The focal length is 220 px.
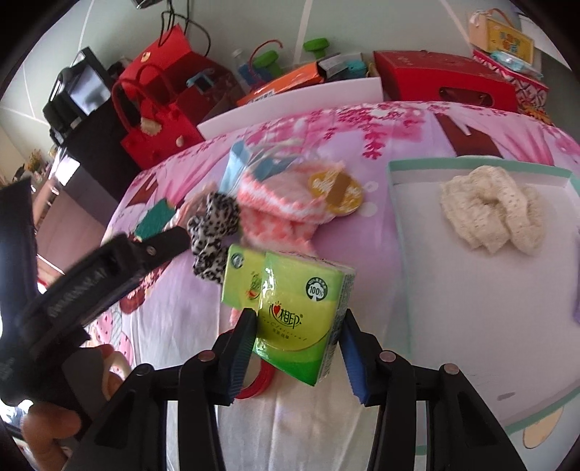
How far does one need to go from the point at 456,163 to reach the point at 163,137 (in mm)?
640

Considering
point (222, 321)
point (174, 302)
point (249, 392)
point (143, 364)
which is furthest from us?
point (174, 302)

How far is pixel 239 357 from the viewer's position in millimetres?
84

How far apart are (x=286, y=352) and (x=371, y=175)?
0.654ft

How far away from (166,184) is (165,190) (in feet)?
0.07

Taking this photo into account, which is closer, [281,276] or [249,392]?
[281,276]

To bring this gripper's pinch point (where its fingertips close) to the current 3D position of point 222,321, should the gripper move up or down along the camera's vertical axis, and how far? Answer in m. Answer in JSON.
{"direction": "down", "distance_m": 0.024}

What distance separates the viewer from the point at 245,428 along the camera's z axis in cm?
13.6

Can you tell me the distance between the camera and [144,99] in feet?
1.25

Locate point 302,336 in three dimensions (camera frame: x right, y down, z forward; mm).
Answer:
(4, 39, 103)

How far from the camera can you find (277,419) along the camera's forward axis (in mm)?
135

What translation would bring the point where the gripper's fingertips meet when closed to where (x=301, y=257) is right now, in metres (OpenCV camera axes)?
(0.003, -0.035, -0.015)

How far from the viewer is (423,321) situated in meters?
0.14

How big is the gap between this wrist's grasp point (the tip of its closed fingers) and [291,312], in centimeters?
2.5

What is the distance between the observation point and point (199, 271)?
0.18 m

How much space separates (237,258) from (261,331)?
0.06 metres

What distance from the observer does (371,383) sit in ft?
0.22

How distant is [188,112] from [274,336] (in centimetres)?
53.2

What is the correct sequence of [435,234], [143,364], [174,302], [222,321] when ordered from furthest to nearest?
[174,302] > [222,321] > [435,234] > [143,364]

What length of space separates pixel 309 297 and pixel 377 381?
0.05 metres

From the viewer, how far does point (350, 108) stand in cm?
31.3

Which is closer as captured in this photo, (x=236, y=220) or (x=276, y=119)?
(x=236, y=220)

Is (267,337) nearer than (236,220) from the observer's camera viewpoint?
Yes

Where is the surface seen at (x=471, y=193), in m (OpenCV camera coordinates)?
(0.151, -0.053, 0.139)

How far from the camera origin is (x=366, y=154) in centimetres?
24.1

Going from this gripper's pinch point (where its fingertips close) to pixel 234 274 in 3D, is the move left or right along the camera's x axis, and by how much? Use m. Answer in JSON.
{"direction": "left", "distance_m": 0.045}

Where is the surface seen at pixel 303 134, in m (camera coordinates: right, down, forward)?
(0.014, -0.185, 0.304)
